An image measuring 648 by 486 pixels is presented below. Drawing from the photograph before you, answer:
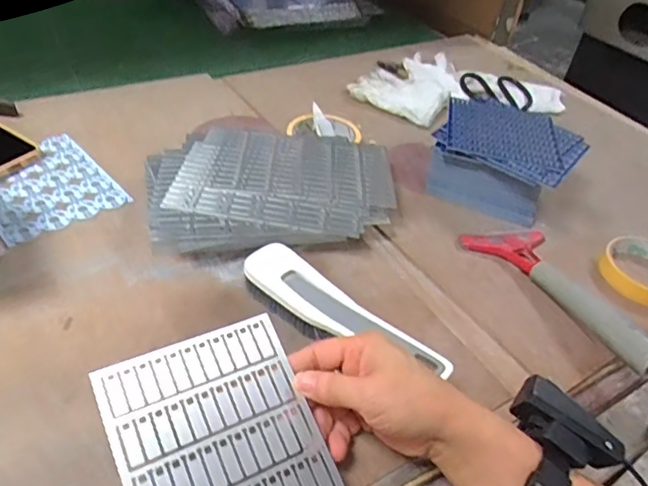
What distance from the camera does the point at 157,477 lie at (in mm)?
317

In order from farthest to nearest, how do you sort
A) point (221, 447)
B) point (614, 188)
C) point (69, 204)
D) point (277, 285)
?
1. point (614, 188)
2. point (69, 204)
3. point (277, 285)
4. point (221, 447)

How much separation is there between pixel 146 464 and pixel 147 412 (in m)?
0.03

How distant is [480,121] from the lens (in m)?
0.65

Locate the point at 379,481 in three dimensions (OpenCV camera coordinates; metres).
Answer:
(0.039, 0.166, 0.374)

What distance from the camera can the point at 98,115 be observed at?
694mm

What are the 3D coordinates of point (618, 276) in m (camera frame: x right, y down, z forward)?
(0.296, 0.034, 0.542)

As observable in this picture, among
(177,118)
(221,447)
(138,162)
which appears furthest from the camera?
(177,118)

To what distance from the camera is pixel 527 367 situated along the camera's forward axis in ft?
1.52

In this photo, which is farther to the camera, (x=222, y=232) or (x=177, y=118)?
(x=177, y=118)

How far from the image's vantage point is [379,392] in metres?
0.34

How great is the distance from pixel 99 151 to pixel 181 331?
11.82 inches

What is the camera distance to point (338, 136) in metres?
0.67

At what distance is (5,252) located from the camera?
495mm

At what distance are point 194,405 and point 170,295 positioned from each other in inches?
6.13

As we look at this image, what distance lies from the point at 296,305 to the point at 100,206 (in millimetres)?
252

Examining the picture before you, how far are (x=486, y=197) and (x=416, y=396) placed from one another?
0.34 metres

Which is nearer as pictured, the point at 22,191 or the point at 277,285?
the point at 277,285

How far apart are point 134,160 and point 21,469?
370mm

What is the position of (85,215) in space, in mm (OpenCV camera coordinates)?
(-242, -28, 547)

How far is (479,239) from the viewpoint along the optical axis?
1.901 feet

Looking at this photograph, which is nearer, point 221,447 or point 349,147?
point 221,447

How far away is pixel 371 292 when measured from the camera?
20.25 inches
